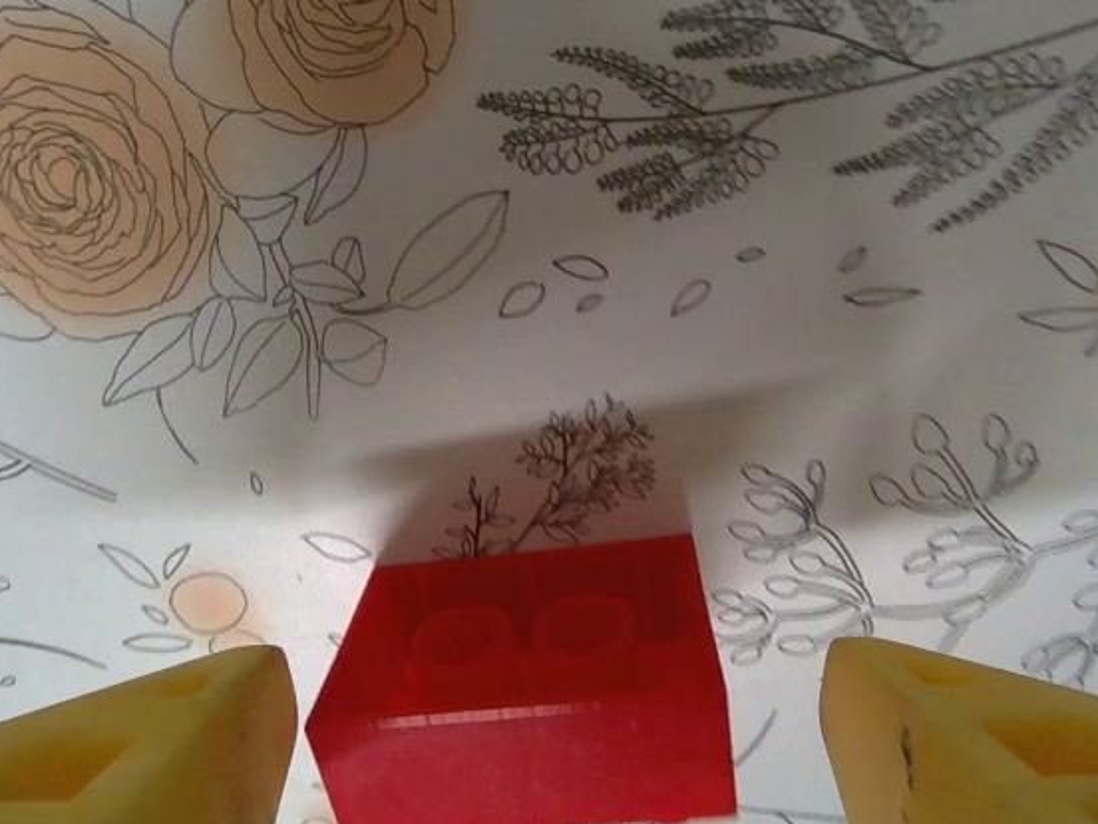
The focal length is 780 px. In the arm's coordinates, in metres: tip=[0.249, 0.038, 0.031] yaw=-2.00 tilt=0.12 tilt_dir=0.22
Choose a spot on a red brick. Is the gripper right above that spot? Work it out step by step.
Red brick: at (524, 711)
Where the gripper would land: (558, 677)
Gap right in the image ≈ -0.003 m
Gap up in the image ≈ 0.002 m
Image right, in the arm's axes = (cos(yaw), sin(yaw)) = (cos(-2.00), sin(-2.00)) = (-0.416, -0.909)
Image up, in the arm's axes = (-sin(yaw), cos(yaw)) = (0.909, -0.416)
Move = gap right × image right + gap up × image up = -0.003 × (-0.416, -0.909) + 0.002 × (0.909, -0.416) = (0.003, 0.002) m
Target = tip + move = (0.249, 0.038) + (0.003, 0.002) = (0.252, 0.040) m
Length of the move = √(0.003² + 0.002²) = 0.004 m
Lined up (within 0.02 m)? 0.004 < 0.02, so yes
